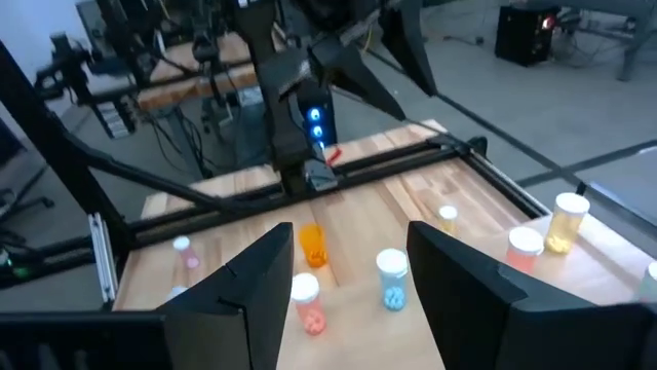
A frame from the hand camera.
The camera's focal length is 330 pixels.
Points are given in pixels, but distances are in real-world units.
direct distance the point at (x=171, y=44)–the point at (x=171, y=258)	2.08 m
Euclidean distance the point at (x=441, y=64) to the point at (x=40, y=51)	4.08 m
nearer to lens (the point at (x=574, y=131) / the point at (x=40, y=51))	the point at (x=574, y=131)
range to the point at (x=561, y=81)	2.84 m
